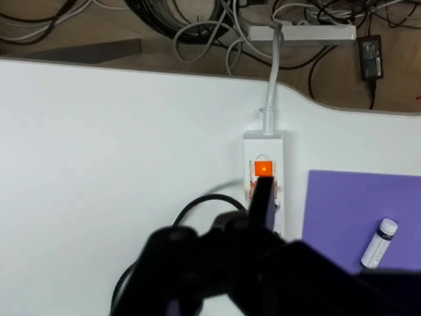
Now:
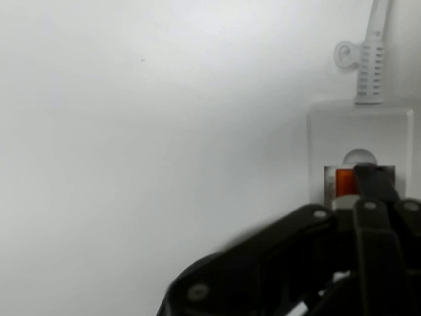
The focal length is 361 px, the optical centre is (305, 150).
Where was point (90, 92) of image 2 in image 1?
[138, 125]
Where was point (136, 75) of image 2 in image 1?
[161, 118]
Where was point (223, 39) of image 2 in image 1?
[202, 104]
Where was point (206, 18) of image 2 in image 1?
[194, 95]
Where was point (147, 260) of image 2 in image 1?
[165, 203]
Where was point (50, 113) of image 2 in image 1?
[117, 135]
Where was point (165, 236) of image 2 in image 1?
[174, 192]
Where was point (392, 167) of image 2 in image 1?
[275, 161]
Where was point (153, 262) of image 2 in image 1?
[168, 204]
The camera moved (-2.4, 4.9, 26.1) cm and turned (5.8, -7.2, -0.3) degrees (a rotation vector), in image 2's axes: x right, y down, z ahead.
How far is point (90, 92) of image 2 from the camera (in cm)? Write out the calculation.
Match in image 1: (138, 125)
Lens distortion: small
Corrected for the turn = (138, 125) rotated by (-5.8, 7.2, 0.3) degrees = (191, 161)
Disparity in x = 191 - 90 = 101 px
Pixels from centre = 191 - 305 = -114 px
Depth = (focal length * move right - pixels from centre * move ahead) / disparity = (361 * (-2.4) - (-114) * 26.1) / 101 = (-866.4 - (-2975.4)) / 101 = 2109 / 101 = 20.9 cm
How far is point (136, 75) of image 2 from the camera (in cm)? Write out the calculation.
Match in image 1: (161, 118)
Lens distortion: small
Corrected for the turn = (161, 118) rotated by (-5.8, 7.2, 0.3) degrees = (212, 155)
Disparity in y = 155 - 75 = 80 px
Pixels from centre = 155 - 150 = 5 px
Depth = (focal length * move down - pixels from centre * move ahead) / disparity = (361 * 4.9 - 5 * 26.1) / 80 = (1768.9 - 130.5) / 80 = 1638.4 / 80 = 20.5 cm
